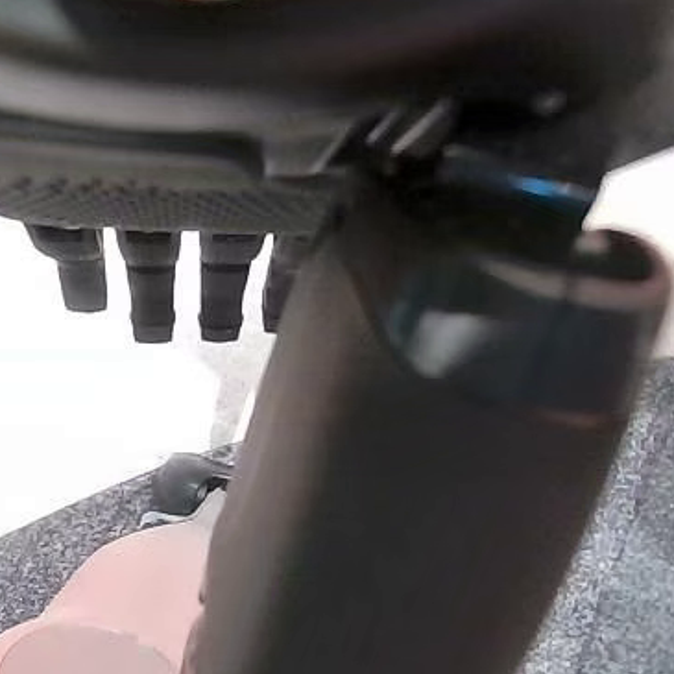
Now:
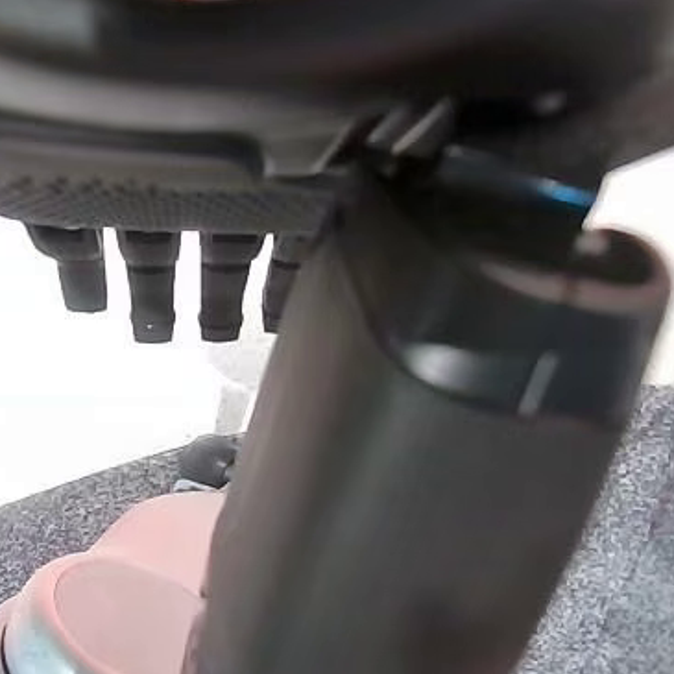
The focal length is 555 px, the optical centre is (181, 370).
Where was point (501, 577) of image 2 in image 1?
on the gripper
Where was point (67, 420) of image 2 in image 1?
[35, 453]
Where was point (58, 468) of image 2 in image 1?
[30, 503]
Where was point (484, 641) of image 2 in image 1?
on the gripper
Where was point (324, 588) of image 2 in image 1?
on the gripper
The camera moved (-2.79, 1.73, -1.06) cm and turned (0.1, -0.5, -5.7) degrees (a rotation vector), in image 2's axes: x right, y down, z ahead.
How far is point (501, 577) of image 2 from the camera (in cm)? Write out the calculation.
Same point in image 1: it moves with the camera, so can't triangulate
Estimated depth ~ 6.0 cm
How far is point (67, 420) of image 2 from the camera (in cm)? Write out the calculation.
Same point in image 1: (35, 453)
Lens distortion: small
Without the rotation = (35, 453) rotated by (-0.1, 0.5, 5.7) degrees = (33, 439)
Parallax in x = 33 - 67 = -34 px
Pixels from centre = 33 - 181 = -148 px
Depth = (focal length * move right - pixels from centre * move ahead) / parallax = (555 * (-2.79) - (-148) * (-1.06)) / (-34) = (-1548.45 - 156.88) / (-34) = -1705.33 / (-34) = 50.2 cm
